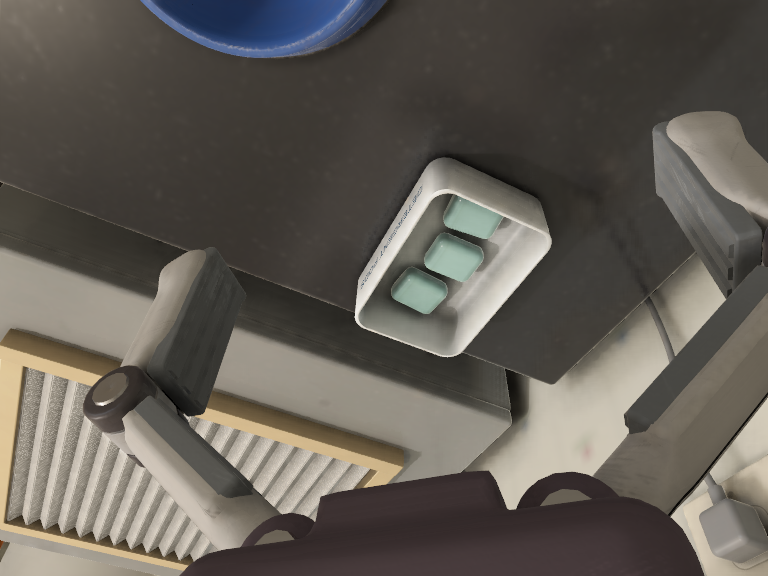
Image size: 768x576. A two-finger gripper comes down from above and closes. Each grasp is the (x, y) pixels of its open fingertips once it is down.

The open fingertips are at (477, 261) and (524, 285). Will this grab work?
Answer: Yes

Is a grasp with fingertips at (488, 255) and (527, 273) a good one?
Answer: Yes

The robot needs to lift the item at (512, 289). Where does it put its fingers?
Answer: [[376, 229], [447, 259]]

